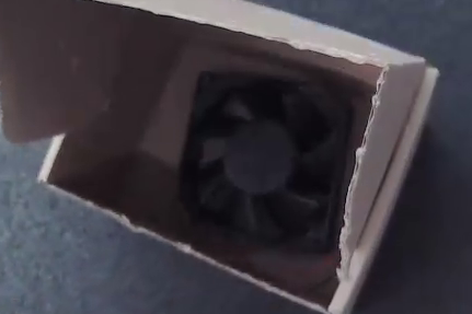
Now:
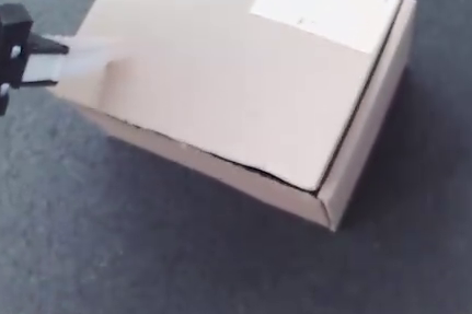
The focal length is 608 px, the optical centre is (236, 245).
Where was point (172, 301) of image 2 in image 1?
out of view
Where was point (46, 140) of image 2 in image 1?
[47, 210]
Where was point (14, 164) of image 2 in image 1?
[17, 235]
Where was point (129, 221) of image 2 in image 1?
[138, 301]
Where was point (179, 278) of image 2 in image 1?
out of view
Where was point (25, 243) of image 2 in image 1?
out of view
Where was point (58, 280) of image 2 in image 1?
out of view
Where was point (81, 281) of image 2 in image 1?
out of view
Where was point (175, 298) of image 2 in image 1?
out of view
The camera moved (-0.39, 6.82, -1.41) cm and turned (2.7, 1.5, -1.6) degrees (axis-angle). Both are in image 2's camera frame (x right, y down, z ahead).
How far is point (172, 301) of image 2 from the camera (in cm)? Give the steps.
Match in image 1: out of view, so can't triangulate
Estimated depth ≈ 38.5 cm
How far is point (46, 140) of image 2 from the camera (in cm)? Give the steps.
Match in image 1: (47, 210)
Lens distortion: too large to triangulate
Estimated depth ≈ 42.0 cm
